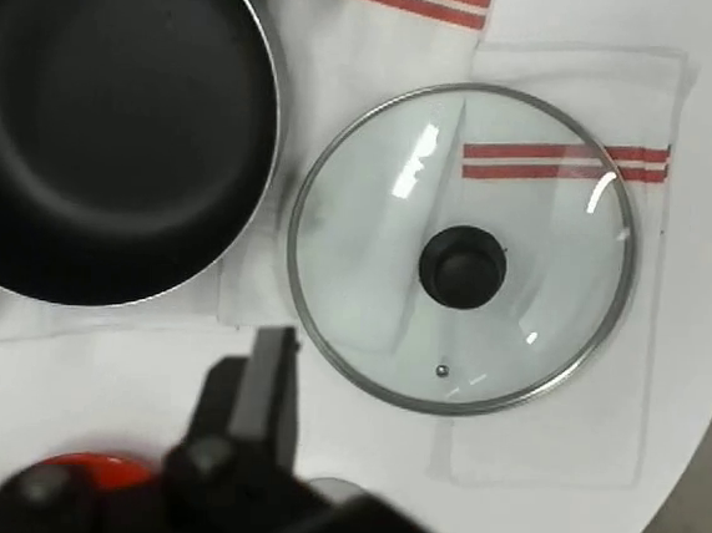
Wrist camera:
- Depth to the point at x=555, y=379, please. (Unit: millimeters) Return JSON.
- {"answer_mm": 686}
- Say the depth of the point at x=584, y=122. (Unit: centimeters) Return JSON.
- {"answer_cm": 63.2}
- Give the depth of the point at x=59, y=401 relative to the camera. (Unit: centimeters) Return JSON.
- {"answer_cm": 71.5}
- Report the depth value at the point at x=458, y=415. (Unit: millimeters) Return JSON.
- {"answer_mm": 699}
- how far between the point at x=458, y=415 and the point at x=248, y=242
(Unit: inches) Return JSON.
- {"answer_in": 8.1}
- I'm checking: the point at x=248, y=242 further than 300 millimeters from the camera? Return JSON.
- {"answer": true}
